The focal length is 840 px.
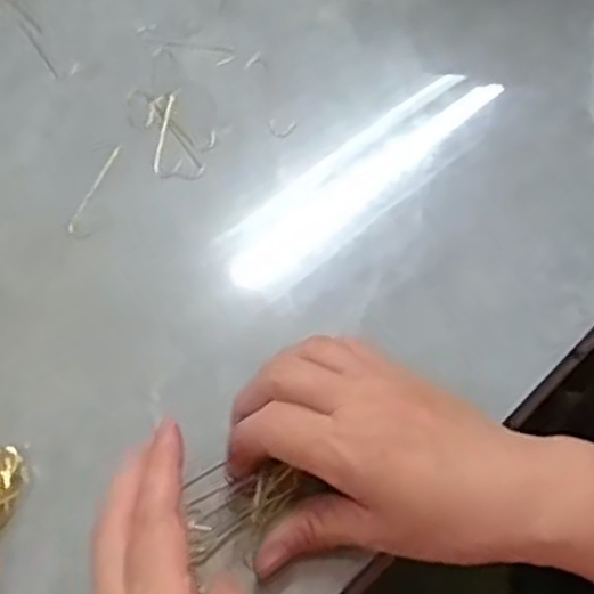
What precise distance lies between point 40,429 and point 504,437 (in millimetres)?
210

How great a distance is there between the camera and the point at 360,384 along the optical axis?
37.1cm

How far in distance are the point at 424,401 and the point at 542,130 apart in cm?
20.9

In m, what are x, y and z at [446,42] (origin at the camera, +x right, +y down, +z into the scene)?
(0.097, -0.165, 0.526)

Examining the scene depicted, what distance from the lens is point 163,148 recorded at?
48.9 cm

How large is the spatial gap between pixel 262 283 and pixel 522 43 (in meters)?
0.244

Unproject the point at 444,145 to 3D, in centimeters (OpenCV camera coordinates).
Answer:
(8.7, -9.0, 48.7)

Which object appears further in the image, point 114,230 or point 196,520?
point 114,230

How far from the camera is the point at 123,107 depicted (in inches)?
19.85

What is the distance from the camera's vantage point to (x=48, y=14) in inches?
21.27

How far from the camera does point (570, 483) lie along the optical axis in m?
0.348

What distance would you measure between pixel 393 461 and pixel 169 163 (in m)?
0.227

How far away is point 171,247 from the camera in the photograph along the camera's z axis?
1.502 feet

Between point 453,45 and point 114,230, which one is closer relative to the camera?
point 114,230

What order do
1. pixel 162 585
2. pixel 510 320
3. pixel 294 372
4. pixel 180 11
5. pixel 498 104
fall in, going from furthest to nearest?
pixel 180 11
pixel 498 104
pixel 510 320
pixel 294 372
pixel 162 585

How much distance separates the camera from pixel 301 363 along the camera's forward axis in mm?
376

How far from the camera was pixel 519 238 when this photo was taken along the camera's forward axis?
0.455 metres

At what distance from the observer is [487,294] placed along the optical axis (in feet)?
1.436

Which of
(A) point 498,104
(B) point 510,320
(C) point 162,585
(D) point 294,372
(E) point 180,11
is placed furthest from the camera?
(E) point 180,11

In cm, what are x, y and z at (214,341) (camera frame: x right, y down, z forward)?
(-4.0, 2.1, 43.4)

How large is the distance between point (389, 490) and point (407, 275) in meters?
0.135

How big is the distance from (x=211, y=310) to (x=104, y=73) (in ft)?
0.582

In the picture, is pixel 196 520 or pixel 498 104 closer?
pixel 196 520
